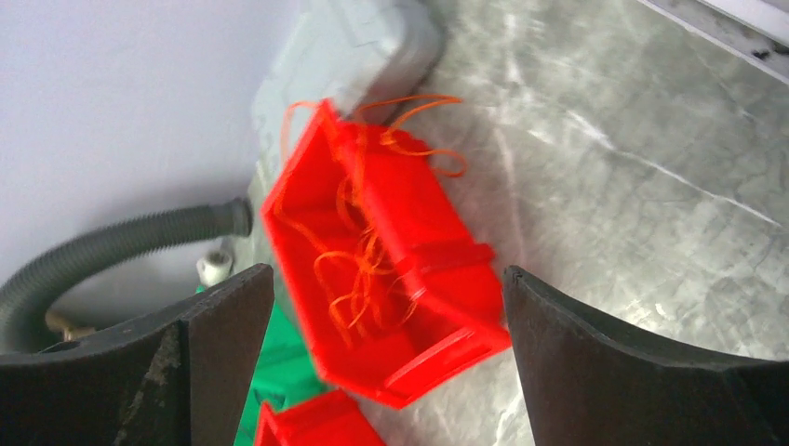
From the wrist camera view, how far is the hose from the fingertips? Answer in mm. Approximately 414mm.
